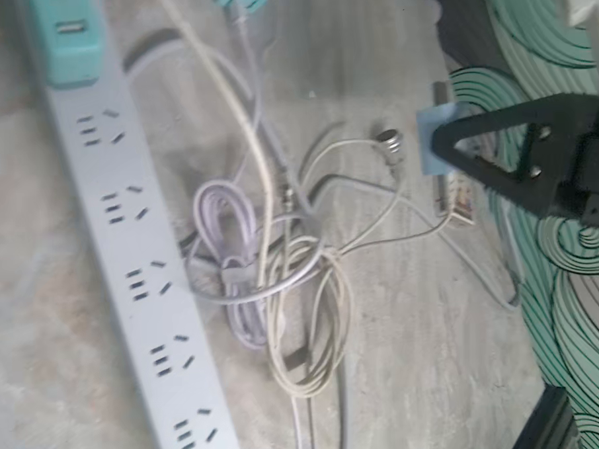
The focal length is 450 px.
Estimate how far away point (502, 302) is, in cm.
60.2
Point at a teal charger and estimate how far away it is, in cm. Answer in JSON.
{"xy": [67, 20], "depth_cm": 20.5}
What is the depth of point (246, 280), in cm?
31.8
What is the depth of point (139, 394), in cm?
24.9
